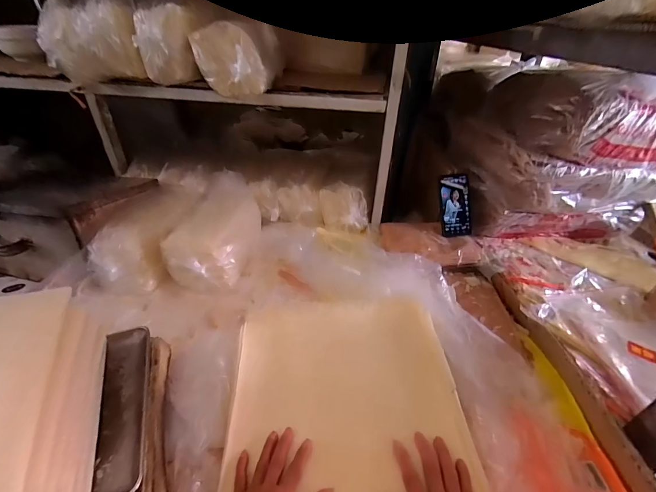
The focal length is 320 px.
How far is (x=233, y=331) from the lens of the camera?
0.59 m

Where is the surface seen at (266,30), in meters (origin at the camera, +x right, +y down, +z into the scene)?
(-0.136, -0.474, 0.711)

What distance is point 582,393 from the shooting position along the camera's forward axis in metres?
0.46

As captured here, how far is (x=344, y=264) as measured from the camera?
27.73 inches

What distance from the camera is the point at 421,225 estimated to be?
870 mm

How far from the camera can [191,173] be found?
873 mm

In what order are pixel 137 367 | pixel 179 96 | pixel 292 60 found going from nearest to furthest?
pixel 137 367 < pixel 179 96 < pixel 292 60

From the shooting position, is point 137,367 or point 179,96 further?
point 179,96

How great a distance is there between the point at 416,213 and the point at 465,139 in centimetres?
24.8

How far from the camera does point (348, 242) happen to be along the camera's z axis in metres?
0.81

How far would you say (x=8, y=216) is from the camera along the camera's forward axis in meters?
0.68

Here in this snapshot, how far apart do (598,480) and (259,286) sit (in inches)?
24.57

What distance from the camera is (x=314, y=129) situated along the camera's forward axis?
1.15 m

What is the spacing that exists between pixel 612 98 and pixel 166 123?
50.06 inches

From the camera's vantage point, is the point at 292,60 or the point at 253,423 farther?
the point at 292,60

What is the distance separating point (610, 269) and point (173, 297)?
996 mm

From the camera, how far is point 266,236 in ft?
2.80

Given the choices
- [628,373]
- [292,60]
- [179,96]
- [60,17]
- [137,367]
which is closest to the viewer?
[137,367]

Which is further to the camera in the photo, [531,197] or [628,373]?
[531,197]

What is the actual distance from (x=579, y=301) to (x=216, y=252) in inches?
28.25

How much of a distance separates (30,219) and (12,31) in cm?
59.7

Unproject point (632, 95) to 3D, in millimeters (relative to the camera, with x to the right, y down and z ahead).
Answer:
(630, -312, 679)

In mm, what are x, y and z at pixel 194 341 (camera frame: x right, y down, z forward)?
(-240, 172, 575)
